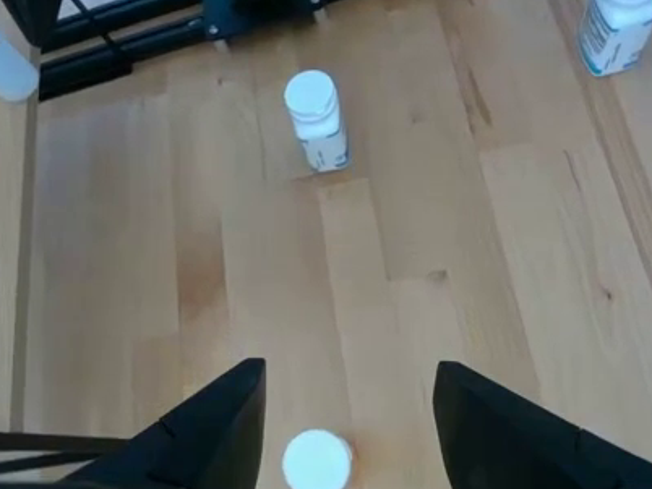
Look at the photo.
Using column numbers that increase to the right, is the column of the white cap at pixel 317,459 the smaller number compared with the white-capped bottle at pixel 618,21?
yes
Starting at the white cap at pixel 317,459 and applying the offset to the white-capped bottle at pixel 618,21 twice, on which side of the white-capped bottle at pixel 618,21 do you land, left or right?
right
